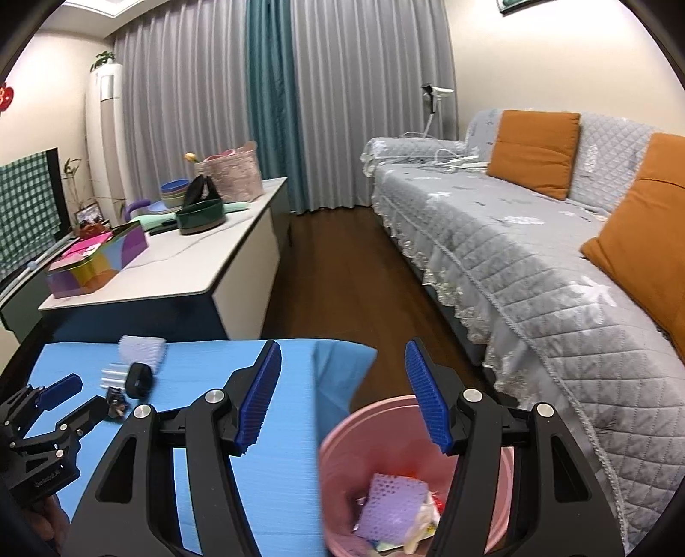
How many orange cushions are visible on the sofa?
Two orange cushions are visible on the sofa.

How much greater is the camera distance to pixel [397, 291] than to the pink bin at [343, 471], in millimeters? Leave out the unit.
736

What's the camera's distance to pixel [304, 98], in millimeters? Leave out the unit.
1658

What's the 3D distance the pink bin at [343, 471] to pixel [397, 291], in millimeters? Leave out the unit.
803

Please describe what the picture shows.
The picture shows a living room with a grey quilted sofa, a low table holding assorted items, long curtains, and, in the foreground, a blue-covered surface beside a round pink bin, with black and blue gripper parts in view.

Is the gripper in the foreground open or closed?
The gripper is open.

I'd like the distance from the camera to pixel [301, 288]. Measure in millimeters. Leave out the unit.
1115

